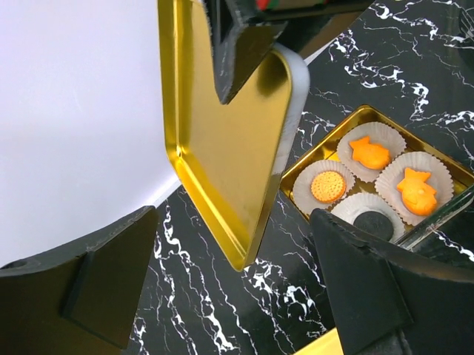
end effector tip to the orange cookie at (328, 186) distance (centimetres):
29.3
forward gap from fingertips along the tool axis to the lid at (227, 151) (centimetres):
8.7
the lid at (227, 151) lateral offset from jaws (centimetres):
0.7 left
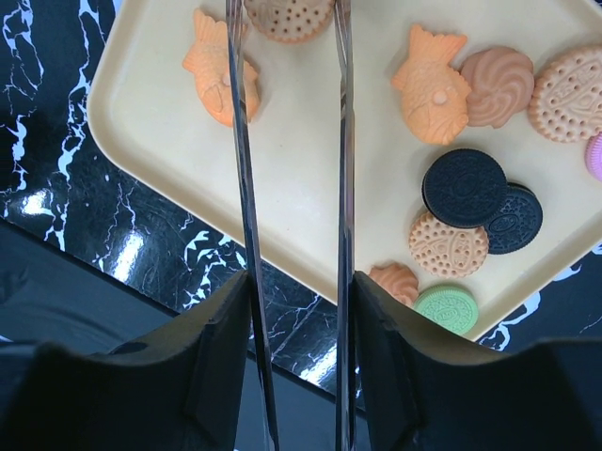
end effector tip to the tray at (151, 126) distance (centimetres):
15.5
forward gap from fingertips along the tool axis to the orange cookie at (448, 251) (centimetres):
5.7
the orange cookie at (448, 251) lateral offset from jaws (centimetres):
9.2 right
